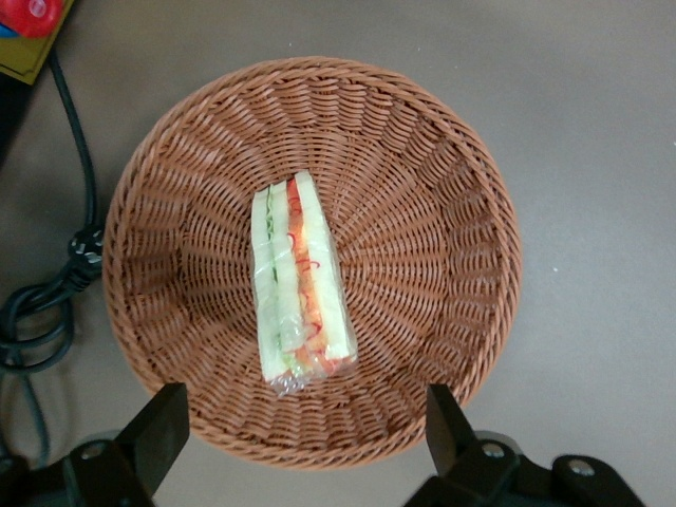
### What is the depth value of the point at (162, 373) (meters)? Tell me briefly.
0.298 metres, roughly.

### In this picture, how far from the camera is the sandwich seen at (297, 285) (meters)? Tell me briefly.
I'd estimate 0.241 metres.

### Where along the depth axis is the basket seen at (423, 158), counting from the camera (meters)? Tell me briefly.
Estimated at 0.309 metres.

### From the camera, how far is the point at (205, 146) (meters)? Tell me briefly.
Roughly 0.301 metres.

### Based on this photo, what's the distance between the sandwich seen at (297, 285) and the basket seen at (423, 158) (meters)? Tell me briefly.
About 0.143 metres.

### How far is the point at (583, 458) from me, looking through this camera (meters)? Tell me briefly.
About 0.098 metres from the camera.

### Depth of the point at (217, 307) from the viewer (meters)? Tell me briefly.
Its depth is about 0.327 metres.

